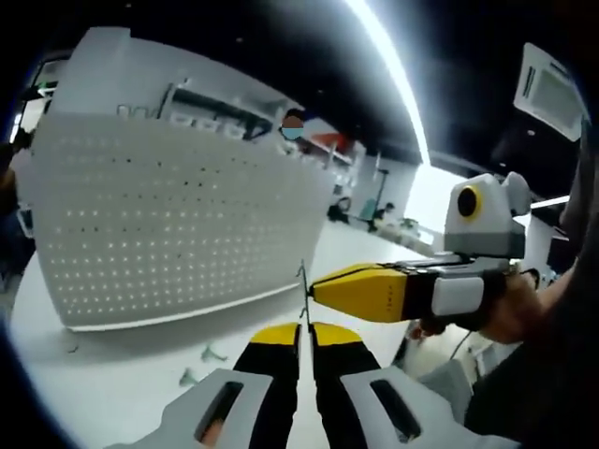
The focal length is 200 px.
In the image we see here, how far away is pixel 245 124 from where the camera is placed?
272.4 cm

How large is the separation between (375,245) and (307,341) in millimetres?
1287

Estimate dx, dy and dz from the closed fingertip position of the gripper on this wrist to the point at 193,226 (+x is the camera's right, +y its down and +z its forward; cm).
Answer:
(-18.7, -5.4, 18.6)

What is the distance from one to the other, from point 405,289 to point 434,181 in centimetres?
535.9

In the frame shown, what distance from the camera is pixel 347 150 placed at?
14.659 feet

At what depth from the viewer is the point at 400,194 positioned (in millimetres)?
4593

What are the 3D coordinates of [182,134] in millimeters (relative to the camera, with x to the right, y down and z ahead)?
(-181, -144, 238)

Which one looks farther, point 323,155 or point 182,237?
point 323,155

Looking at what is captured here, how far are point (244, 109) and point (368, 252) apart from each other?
2.25 meters

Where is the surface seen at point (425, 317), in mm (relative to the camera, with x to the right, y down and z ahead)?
(66, 47, 83)

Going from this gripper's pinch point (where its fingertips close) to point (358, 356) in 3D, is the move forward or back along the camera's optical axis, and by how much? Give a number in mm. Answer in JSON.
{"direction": "back", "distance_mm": 61}

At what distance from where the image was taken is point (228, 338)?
0.34m

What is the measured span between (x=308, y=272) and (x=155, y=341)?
20.04 inches

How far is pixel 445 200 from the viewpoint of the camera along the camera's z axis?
3985 millimetres

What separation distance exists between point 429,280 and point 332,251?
1.03 m

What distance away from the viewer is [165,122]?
20.8 cm

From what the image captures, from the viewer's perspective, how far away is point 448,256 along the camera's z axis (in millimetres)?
131

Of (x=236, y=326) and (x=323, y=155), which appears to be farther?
(x=323, y=155)

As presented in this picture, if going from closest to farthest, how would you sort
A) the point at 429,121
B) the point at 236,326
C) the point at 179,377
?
the point at 179,377
the point at 236,326
the point at 429,121

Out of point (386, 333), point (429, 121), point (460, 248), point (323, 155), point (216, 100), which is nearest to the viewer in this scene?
point (460, 248)

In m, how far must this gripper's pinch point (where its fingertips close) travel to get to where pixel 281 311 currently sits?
0.40

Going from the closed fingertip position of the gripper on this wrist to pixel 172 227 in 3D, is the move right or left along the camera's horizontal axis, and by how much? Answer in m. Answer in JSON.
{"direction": "left", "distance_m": 0.213}

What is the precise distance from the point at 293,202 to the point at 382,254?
1.01 metres

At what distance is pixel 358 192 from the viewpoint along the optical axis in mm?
5029

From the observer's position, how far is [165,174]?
0.795 feet

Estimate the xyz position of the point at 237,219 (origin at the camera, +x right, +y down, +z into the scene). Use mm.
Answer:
(-127, -18, 377)

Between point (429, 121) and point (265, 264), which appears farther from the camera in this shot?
point (429, 121)
